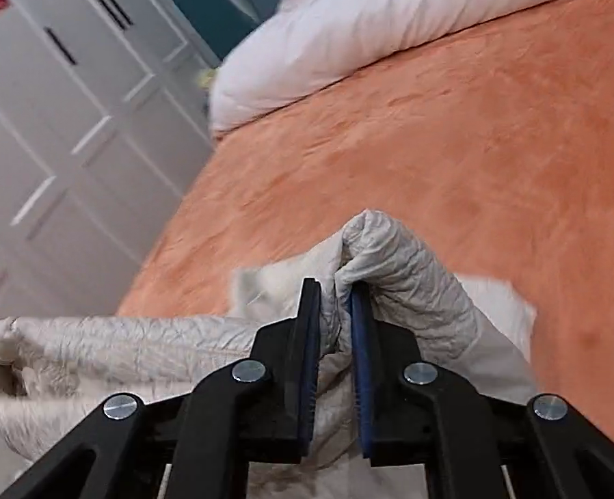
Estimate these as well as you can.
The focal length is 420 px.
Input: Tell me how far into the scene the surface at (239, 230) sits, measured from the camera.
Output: 787mm
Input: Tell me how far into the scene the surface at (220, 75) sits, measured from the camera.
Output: 1211mm
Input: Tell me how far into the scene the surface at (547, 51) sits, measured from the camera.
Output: 557mm
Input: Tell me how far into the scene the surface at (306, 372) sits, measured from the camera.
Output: 90mm
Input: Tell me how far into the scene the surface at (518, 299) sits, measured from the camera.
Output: 316mm
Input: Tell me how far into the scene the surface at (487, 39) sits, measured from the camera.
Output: 700mm
